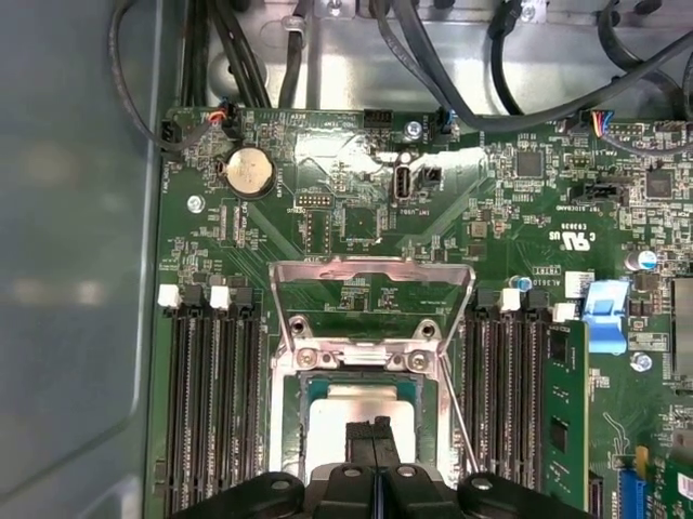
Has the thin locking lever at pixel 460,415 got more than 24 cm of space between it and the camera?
No
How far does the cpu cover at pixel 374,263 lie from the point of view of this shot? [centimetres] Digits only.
18.3
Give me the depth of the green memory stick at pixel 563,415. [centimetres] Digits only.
16.3
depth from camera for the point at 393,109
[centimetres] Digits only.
20.4
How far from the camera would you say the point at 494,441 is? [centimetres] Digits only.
17.9
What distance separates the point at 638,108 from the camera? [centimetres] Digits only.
20.2
